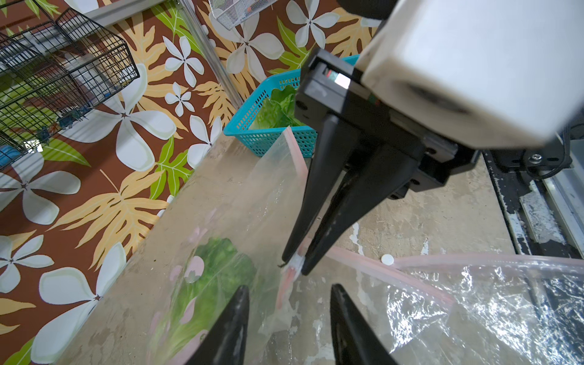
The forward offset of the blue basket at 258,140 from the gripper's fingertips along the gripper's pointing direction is 40.8 centimeters.
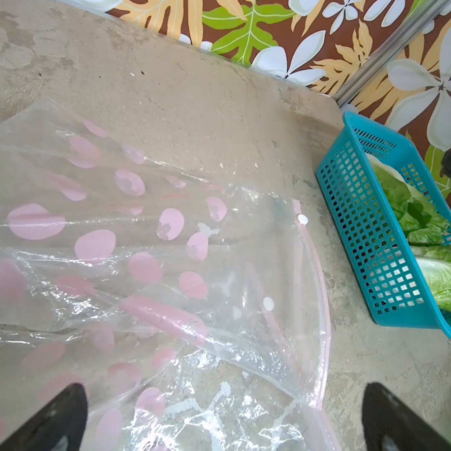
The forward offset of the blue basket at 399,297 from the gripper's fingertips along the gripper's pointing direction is 26.2 centimeters.
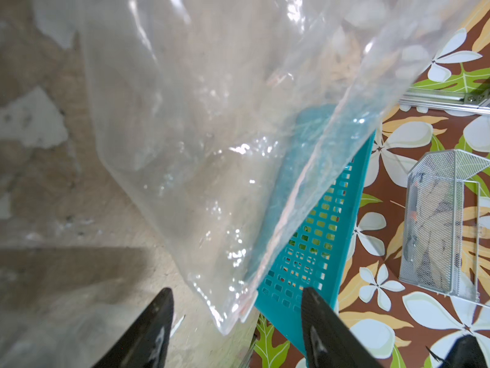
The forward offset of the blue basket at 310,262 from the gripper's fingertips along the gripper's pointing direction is 11.2 centimeters.
